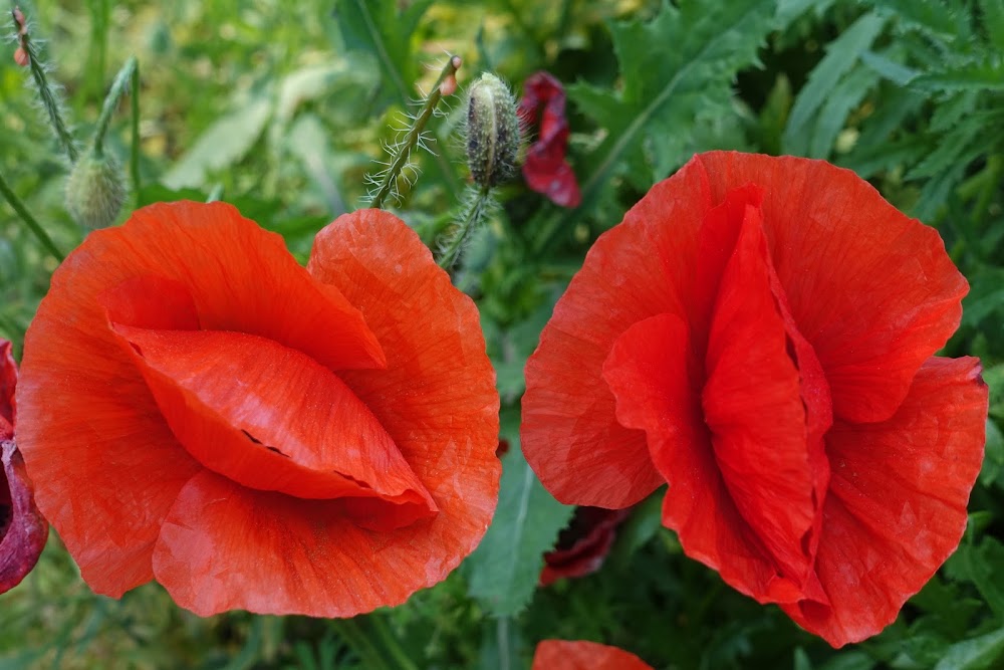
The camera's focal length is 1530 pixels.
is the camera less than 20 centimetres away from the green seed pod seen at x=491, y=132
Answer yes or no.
No
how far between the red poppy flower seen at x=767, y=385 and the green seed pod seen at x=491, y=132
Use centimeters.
Approx. 6.9 centimetres
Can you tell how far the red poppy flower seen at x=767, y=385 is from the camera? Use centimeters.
Approx. 20.7 centimetres
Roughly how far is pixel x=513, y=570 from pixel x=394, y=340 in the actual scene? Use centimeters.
Approx. 7.8 centimetres
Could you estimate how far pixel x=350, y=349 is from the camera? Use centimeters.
Approx. 22.6 centimetres
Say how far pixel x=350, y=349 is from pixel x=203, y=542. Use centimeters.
Approx. 3.5 centimetres
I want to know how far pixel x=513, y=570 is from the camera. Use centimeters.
Approx. 29.1 centimetres
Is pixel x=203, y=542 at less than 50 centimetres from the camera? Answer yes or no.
Yes
